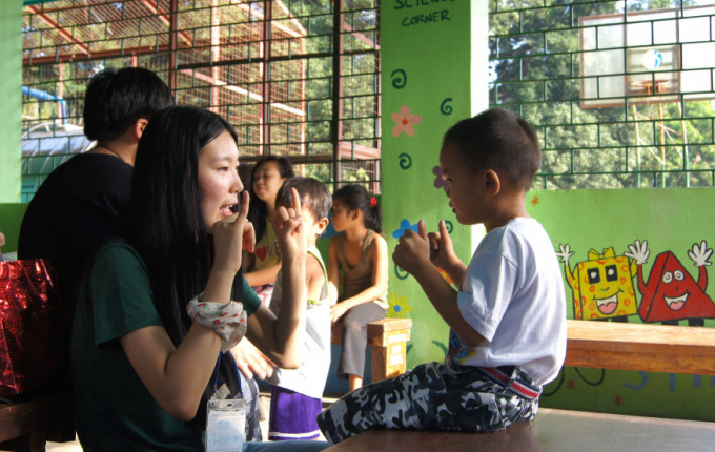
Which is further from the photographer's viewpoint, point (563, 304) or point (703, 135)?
point (703, 135)

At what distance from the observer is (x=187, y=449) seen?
1.41 meters

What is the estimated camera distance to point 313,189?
3322 mm

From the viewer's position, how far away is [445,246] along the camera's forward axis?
6.15ft

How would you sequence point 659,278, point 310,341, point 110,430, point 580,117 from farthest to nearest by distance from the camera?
1. point 580,117
2. point 659,278
3. point 310,341
4. point 110,430

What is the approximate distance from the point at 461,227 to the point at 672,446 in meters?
3.20

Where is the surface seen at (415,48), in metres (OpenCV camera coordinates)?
(0.40, -1.23, 4.79)

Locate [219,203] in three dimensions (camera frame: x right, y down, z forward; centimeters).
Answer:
(-30, -5, 152)

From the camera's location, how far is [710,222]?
13.9ft

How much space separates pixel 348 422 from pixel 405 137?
3.43 m

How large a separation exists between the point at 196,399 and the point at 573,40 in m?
4.33

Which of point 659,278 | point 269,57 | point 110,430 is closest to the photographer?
point 110,430

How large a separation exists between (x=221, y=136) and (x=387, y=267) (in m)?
3.42

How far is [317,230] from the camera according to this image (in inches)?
133

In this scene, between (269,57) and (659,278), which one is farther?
(269,57)

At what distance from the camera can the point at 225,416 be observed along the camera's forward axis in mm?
1373

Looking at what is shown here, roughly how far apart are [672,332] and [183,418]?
3.30m

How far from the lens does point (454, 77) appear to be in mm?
4658

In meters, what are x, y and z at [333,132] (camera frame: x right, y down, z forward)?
(-0.19, -0.75, 5.58)

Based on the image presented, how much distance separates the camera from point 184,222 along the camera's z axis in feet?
4.71

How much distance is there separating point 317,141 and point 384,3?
126 centimetres

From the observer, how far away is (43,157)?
22.7ft
